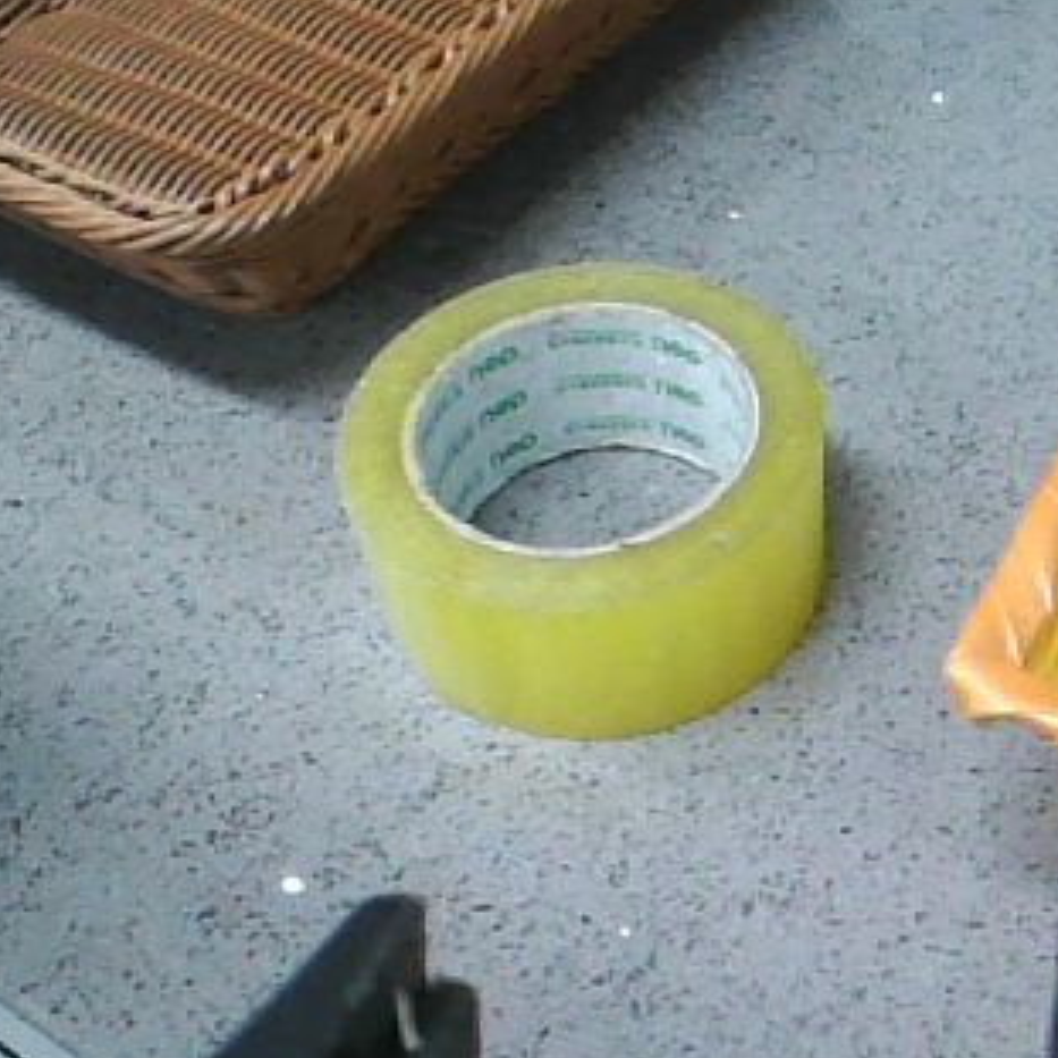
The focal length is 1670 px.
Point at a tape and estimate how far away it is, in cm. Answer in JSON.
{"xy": [620, 637], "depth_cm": 35.5}
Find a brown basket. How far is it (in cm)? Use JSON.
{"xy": [199, 22], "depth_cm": 56.7}
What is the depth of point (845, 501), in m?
0.426
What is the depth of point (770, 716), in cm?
38.4
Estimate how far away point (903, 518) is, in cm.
42.0
